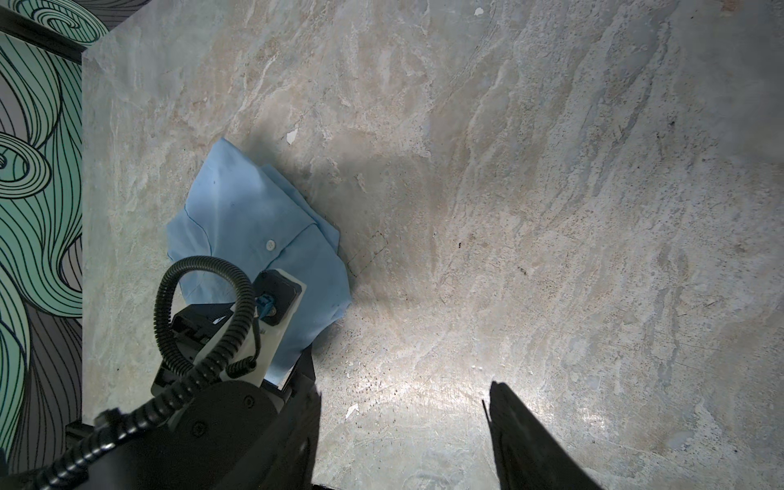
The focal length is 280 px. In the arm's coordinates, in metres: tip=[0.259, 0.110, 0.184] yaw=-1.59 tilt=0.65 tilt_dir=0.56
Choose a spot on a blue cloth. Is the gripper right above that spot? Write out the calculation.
Blue cloth: pixel (246, 208)
Where the gripper would land: (471, 311)
Offset right in the image ≈ -0.245 m
Offset up in the image ≈ 0.100 m
Image right, in the arm's axes = (cos(yaw), sin(yaw)) = (cos(-1.59), sin(-1.59)) = (-0.019, -1.000)
Image up, in the arm's axes = (-sin(yaw), cos(yaw)) = (1.000, -0.019)
Move = offset right * image right + offset up * image up = -0.245 * (-0.019, -1.000) + 0.100 * (1.000, -0.019) = (0.105, 0.243) m
Target = tip + move = (0.259, 0.110) + (0.105, 0.243) = (0.364, 0.353) m
Distance to move = sqrt(0.105^2 + 0.243^2) = 0.265 m
Lined up (within 0.02 m)? 0.265 >= 0.02, so no
